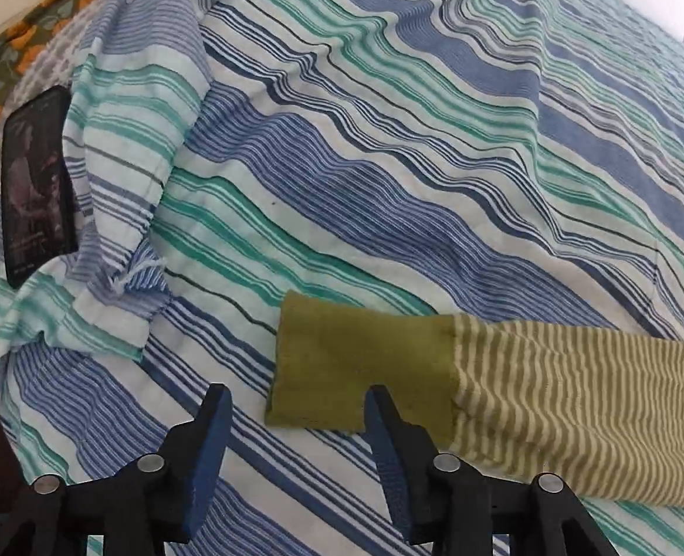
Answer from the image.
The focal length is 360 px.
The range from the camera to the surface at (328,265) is 7.5 inches.
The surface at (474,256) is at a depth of 7.4 inches.
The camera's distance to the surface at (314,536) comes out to 4.8 inches.
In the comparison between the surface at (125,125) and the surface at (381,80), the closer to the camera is the surface at (125,125).
